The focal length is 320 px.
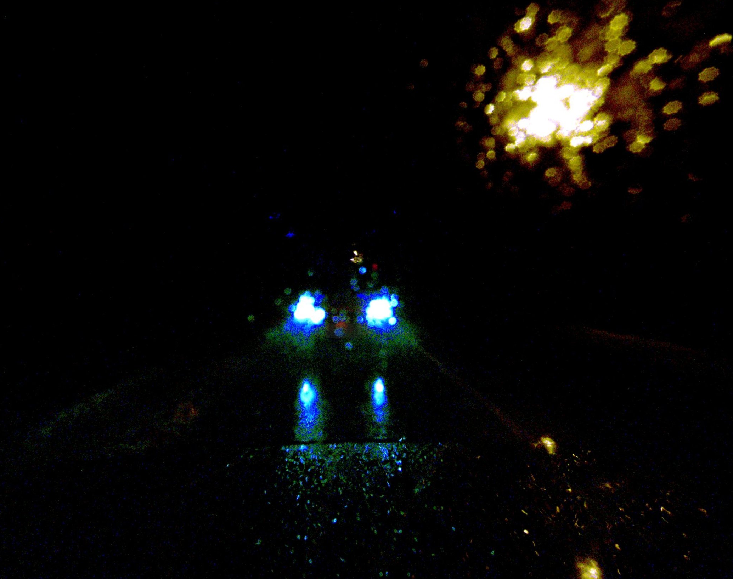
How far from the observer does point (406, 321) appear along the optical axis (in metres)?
11.4

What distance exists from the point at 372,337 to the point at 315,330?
3.59 ft

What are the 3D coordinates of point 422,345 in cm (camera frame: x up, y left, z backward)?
(-129, -129, -769)

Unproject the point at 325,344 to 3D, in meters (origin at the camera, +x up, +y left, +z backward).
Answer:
(-1.05, 0.80, -6.20)

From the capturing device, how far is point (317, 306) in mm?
6571

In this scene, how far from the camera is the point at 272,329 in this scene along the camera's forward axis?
9967 millimetres

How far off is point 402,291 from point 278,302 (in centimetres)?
1282

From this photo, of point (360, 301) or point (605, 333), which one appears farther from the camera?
point (605, 333)

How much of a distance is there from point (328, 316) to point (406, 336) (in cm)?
321

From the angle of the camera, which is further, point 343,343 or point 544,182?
point 544,182

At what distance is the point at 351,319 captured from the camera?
6.11 metres

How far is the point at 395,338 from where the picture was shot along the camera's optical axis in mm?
8466

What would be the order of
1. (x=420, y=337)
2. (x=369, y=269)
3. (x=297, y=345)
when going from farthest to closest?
(x=369, y=269)
(x=420, y=337)
(x=297, y=345)

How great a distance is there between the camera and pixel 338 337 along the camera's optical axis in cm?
600

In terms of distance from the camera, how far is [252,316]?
12.6 metres

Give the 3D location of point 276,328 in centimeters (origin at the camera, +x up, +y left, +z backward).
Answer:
(-124, 290, -1025)

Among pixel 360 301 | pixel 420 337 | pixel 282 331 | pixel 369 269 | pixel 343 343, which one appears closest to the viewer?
pixel 343 343

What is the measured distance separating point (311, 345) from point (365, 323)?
3.68 ft

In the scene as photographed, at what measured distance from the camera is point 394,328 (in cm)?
995

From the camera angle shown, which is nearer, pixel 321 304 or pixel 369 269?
pixel 321 304

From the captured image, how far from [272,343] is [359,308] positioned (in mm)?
2863

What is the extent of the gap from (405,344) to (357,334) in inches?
75.2

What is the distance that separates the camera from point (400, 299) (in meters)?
20.6
